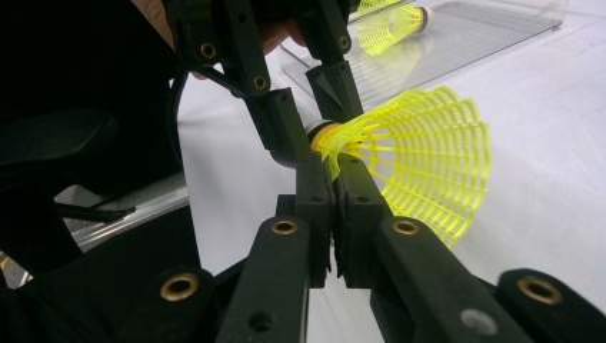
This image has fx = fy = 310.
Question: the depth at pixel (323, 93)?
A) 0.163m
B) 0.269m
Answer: A

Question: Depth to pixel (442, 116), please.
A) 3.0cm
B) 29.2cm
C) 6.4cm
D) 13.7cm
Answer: D

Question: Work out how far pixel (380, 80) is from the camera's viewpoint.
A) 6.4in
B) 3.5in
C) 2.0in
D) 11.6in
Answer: D

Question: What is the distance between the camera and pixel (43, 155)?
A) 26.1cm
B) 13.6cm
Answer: A

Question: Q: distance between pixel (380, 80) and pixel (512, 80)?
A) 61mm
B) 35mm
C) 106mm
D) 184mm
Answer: C

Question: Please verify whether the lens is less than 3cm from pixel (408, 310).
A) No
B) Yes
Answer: A

